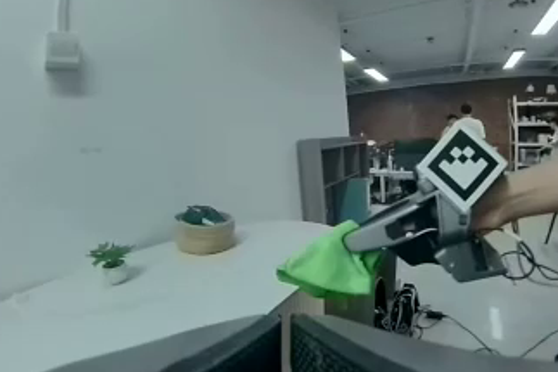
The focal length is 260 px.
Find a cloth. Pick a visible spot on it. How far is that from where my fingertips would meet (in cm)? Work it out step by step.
Where the fingertips would meet: at (297, 301), depth ≈ 11.0 cm
Cloth: at (327, 260), depth ≈ 31.4 cm
Ahead = object depth − fingertip depth = 31.4 − 11.0 = 20.4 cm
Right of the fingertips ≈ 5.2 cm
Down from the fingertips ≈ 4.4 cm
Total distance = √(ahead² + right² + down²) = √(20.4² + 5.2² + 4.4²) = 21.5 cm
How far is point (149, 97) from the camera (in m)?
0.760
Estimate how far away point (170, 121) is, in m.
0.827
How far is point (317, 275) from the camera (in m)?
0.313
